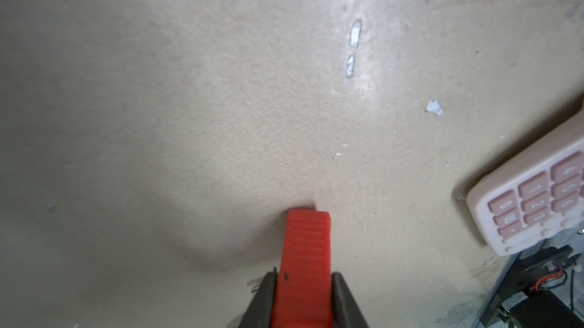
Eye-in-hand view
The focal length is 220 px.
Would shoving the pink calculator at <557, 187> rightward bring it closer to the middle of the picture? no
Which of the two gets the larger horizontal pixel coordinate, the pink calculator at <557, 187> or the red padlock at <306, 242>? the pink calculator
